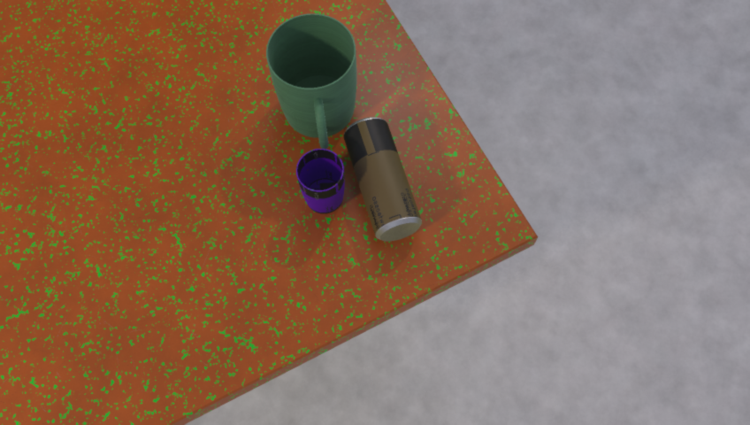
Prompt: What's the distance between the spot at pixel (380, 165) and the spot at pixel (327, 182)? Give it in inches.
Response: 3.1

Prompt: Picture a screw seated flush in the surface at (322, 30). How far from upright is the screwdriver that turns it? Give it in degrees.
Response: 89

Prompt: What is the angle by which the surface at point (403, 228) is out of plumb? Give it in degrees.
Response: 0

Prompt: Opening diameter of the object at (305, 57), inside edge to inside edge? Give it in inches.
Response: 3.6

